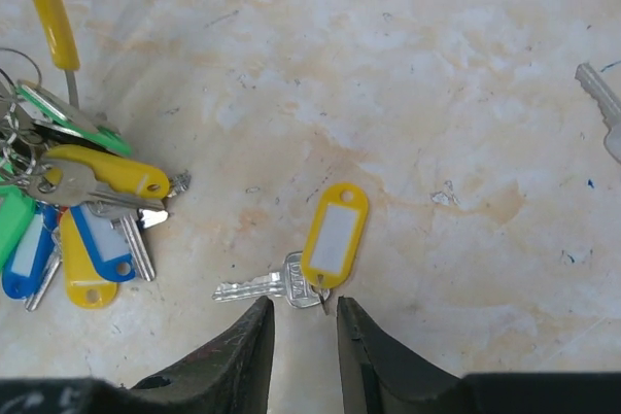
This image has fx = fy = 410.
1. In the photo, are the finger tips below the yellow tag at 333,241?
Yes.
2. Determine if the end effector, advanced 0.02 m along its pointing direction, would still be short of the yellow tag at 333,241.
yes
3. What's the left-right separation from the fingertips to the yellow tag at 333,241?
Close to 0.01 m right.
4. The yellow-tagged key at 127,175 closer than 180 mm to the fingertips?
yes
